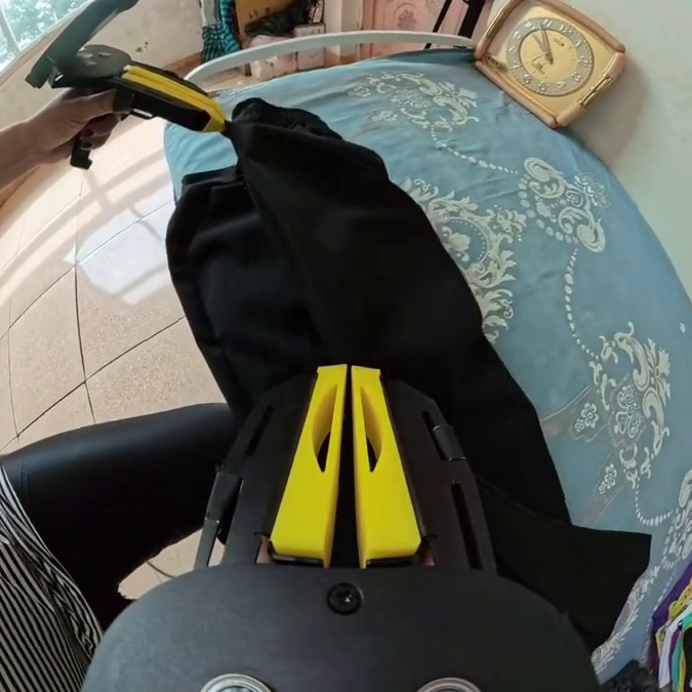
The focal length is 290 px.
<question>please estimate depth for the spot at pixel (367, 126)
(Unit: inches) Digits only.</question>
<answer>17.0</answer>
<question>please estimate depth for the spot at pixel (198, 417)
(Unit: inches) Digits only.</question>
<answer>10.6</answer>
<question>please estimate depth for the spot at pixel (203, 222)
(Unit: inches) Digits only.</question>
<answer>13.1</answer>
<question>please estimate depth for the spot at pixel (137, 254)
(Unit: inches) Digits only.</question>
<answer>36.9</answer>
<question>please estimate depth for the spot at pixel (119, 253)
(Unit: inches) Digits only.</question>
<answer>37.1</answer>
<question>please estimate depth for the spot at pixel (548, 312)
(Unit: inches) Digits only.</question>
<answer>13.4</answer>
